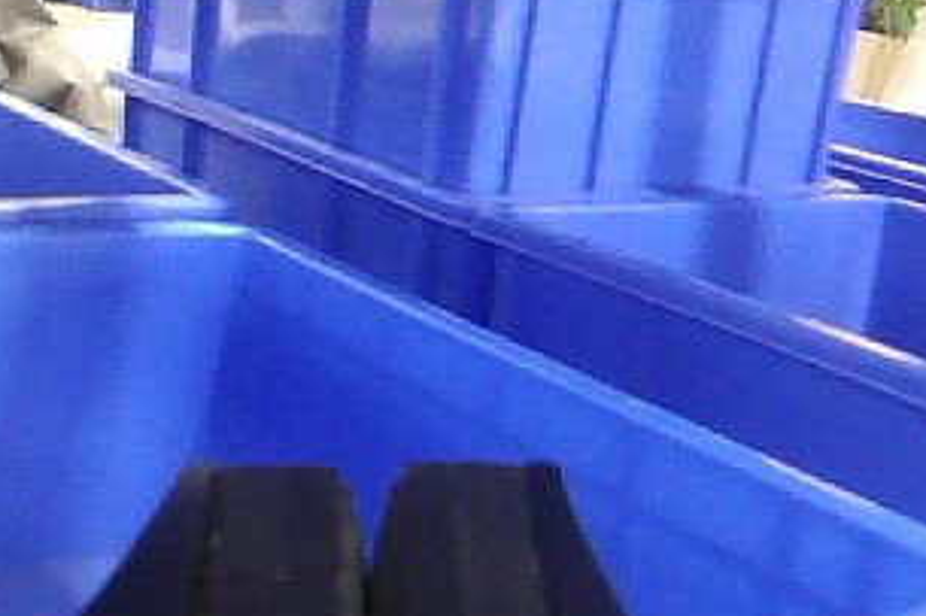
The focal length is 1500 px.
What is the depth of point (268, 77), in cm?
100.1
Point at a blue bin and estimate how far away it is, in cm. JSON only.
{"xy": [526, 56], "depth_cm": 83.3}
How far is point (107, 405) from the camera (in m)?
0.698
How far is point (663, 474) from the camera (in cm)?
49.6
